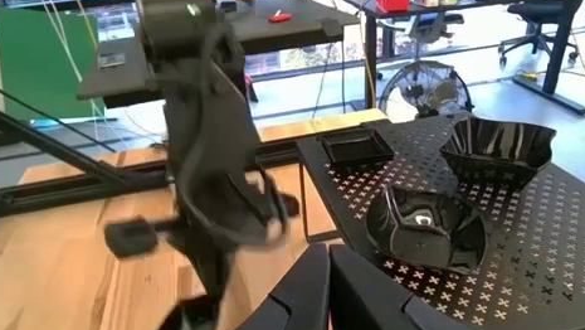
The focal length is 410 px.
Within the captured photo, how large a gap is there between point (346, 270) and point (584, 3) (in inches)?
196.14

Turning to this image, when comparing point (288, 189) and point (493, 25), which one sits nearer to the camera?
point (288, 189)

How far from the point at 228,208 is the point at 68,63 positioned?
130.01 inches

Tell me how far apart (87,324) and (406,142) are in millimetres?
426

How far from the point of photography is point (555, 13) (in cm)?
329.4

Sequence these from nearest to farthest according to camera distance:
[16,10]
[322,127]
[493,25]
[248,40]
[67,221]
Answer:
[67,221], [322,127], [248,40], [16,10], [493,25]

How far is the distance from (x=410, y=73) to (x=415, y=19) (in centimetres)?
63.1

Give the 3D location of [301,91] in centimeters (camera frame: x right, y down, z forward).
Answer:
(7.3, -59.7, 338.5)

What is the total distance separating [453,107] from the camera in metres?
2.224

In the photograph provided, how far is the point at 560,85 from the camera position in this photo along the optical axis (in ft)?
10.411

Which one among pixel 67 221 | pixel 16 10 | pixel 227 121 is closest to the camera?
pixel 227 121

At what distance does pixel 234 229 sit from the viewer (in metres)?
0.325

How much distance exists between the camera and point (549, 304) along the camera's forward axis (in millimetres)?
255

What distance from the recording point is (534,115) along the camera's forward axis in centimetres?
279.0

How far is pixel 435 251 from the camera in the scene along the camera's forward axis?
28.8cm

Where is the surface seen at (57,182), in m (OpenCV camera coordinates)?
(-0.429, 0.031, 0.740)

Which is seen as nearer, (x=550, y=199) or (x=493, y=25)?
(x=550, y=199)

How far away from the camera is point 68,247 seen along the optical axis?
23.53 inches

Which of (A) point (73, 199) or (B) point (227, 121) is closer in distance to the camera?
(B) point (227, 121)

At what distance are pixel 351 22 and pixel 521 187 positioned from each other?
908 mm

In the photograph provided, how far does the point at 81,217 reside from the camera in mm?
662

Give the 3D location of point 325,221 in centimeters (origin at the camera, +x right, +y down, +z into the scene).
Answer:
(4.8, 8.3, 60.0)

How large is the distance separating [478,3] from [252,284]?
2.335m
